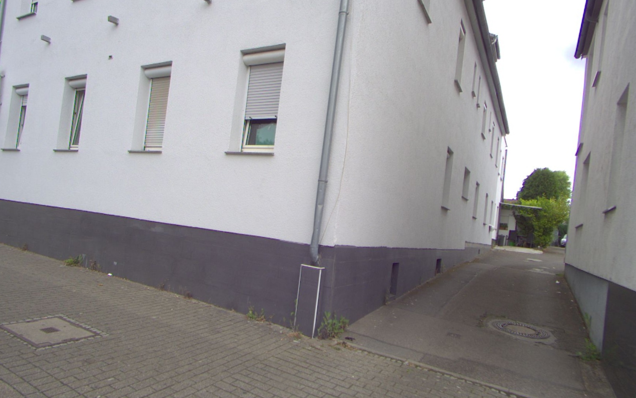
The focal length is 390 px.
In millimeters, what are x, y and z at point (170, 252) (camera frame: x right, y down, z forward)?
(-2261, 795, 5896)

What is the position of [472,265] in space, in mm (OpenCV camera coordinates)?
(4982, 2062, 12324)

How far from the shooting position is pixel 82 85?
7.78 m

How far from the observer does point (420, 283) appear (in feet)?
26.2

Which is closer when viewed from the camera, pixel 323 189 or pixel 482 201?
pixel 323 189

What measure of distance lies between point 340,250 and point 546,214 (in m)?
23.1

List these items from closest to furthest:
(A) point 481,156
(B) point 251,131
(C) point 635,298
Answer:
(C) point 635,298, (B) point 251,131, (A) point 481,156

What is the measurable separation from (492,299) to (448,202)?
10.3 ft

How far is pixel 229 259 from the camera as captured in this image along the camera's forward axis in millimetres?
5320

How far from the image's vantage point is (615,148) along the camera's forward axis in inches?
213

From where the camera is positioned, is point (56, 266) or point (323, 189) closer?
point (323, 189)

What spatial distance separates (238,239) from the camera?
17.2ft

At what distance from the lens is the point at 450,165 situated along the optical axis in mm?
10111

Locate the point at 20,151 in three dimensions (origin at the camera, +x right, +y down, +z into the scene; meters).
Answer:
(-6.52, -0.98, 8.51)

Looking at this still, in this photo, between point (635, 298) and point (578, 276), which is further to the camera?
point (578, 276)

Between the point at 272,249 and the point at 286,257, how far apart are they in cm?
21

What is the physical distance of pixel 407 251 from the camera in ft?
23.0

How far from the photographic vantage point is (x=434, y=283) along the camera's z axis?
27.7ft

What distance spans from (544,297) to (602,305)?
324 cm

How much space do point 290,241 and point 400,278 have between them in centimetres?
277

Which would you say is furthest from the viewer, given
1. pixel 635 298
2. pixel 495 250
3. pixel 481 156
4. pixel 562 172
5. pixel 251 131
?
pixel 562 172

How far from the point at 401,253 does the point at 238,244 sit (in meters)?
2.94

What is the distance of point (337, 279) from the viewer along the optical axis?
4.59 m
